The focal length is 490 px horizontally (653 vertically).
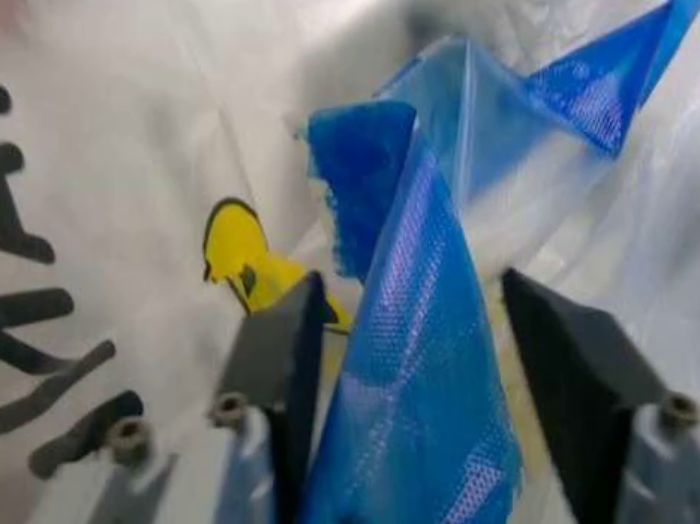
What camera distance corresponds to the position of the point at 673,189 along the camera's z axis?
0.17 meters

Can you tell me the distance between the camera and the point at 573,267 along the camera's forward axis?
0.21 m

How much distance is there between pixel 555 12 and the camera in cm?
22.0

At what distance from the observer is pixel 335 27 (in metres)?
0.24

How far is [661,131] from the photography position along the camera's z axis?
189mm

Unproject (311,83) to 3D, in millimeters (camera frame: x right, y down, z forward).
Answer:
(-19, -68, 252)

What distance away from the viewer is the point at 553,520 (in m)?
0.19

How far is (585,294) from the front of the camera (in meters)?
0.20

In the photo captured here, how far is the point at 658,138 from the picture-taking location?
0.620 feet

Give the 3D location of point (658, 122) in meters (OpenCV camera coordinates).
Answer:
(0.124, -0.042, 0.192)

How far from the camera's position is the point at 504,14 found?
0.23 meters
